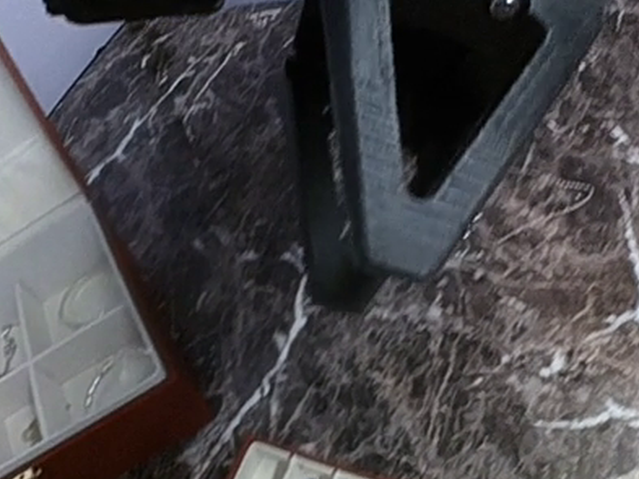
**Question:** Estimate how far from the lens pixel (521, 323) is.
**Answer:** It's roughly 12.4 in from the lens.

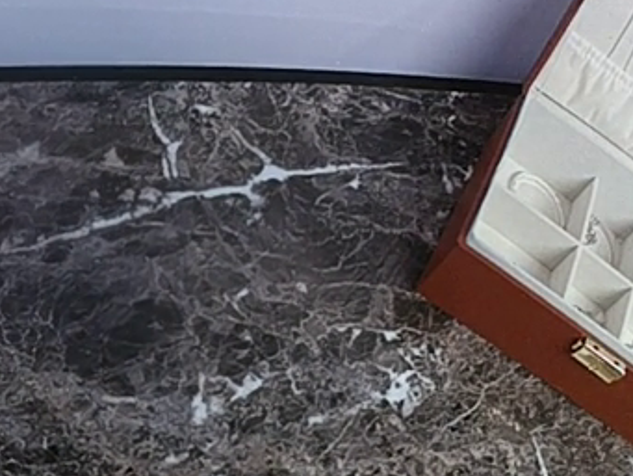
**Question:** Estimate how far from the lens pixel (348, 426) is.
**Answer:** It's roughly 13.4 in from the lens.

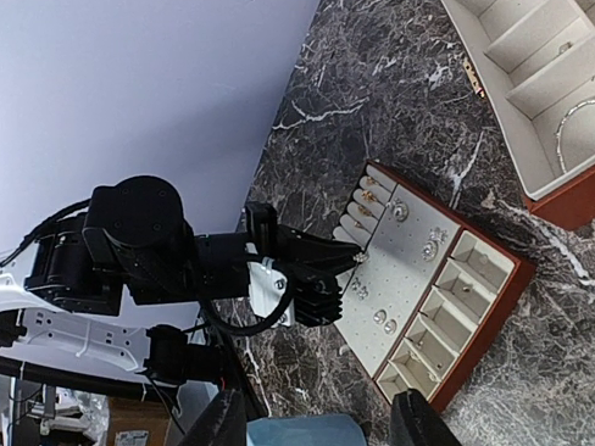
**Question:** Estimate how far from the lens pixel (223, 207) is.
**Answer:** It's roughly 31.4 in from the lens.

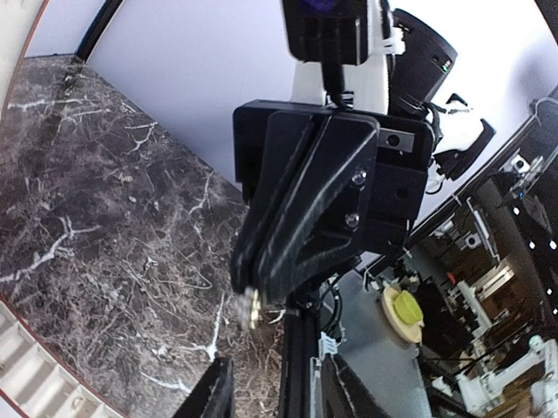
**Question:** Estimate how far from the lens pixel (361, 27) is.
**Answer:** It's roughly 3.7 in from the lens.

